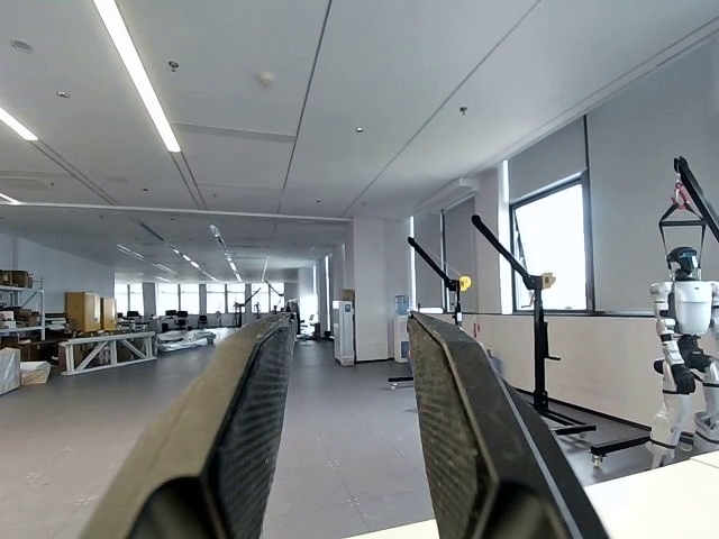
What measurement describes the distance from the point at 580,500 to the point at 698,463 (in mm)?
935

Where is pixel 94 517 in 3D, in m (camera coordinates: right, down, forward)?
(-0.046, 0.039, 0.058)

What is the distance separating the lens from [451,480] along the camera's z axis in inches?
2.70

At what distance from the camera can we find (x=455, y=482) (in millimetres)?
67

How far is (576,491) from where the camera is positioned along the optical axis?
59 mm

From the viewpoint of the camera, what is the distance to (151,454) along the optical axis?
0.207 feet

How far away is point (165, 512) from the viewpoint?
0.058m

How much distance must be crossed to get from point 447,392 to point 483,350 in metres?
0.012

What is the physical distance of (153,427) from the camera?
0.213 ft

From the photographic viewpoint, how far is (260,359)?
0.237 feet

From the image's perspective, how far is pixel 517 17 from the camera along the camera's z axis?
206.9cm

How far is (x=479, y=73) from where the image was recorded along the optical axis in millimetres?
2560

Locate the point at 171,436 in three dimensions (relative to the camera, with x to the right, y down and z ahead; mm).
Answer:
(-35, 26, 63)

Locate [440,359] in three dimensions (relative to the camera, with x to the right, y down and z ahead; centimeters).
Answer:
(1.8, 1.4, 7.4)
